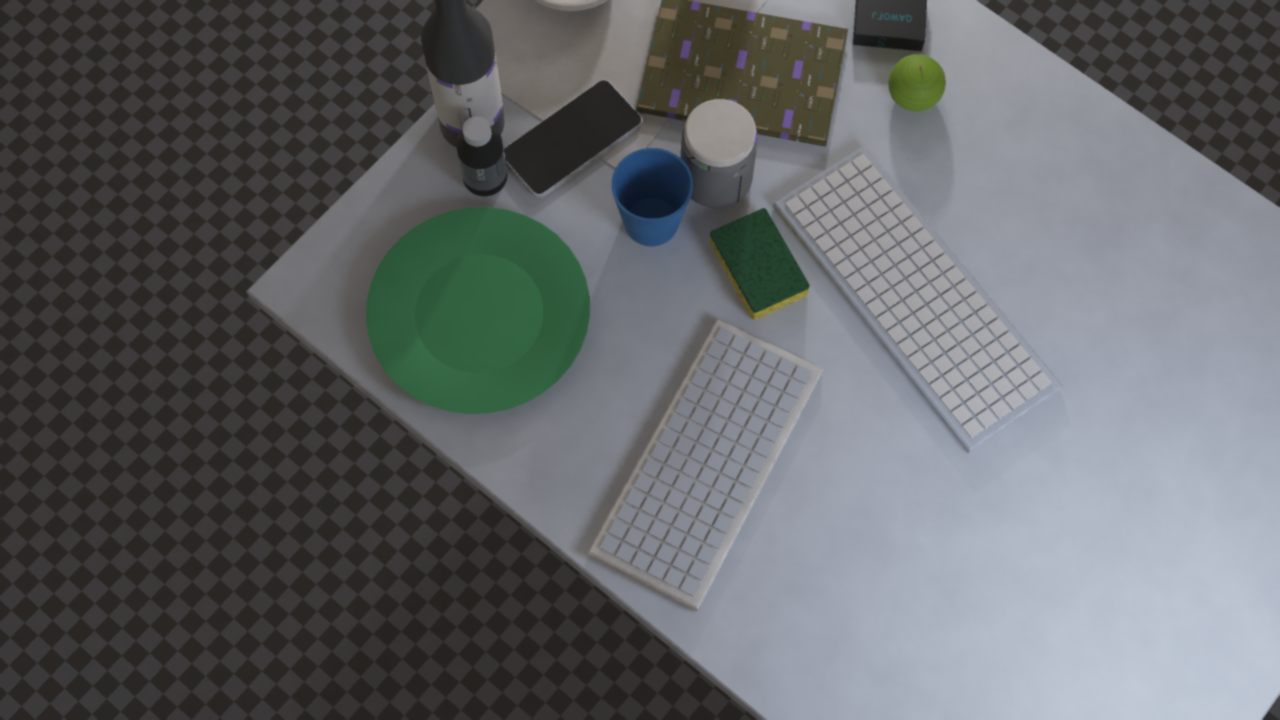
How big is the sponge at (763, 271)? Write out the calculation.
Physical size ≈ 11.4 cm
Edge pixels: (735, 220), (782, 306)
Apparent size = sqrt((782 - 735)^2 + (306 - 220)^2) = 98 px
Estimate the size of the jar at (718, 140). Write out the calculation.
Physical size ≈ 12.6 cm
Edge pixels: (715, 207), (721, 99)
Apparent size = sqrt((721 - 715)^2 + (207 - 99)^2) = 108 px
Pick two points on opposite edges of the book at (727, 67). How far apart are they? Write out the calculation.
Physical size ≈ 22.2 cm
Edge pixels: (649, 53), (836, 87)
Apparent size = sqrt((836 - 649)^2 + (87 - 53)^2) = 190 px
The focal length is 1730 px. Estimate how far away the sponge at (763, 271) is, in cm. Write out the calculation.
Distance = focal length * physical size / apparent size = 1730 * 11.4 / 98 = 201.2 cm
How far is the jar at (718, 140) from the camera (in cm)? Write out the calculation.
Distance = focal length * physical size / apparent size = 1730 * 12.6 / 108 = 201.8 cm
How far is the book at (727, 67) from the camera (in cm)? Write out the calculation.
Distance = focal length * physical size / apparent size = 1730 * 22.2 / 190 = 202.1 cm
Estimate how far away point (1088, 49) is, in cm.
282.5
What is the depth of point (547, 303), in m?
1.922
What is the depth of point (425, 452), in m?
2.575
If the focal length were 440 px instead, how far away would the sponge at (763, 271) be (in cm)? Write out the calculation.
Distance = focal length * physical size / apparent size = 440 * 11.4 / 98 = 51.2 cm
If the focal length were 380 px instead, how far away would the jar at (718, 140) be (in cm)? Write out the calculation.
Distance = focal length * physical size / apparent size = 380 * 12.6 / 108 = 44.3 cm
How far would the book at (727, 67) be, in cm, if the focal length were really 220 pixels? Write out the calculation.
Distance = focal length * physical size / apparent size = 220 * 22.2 / 190 = 25.7 cm
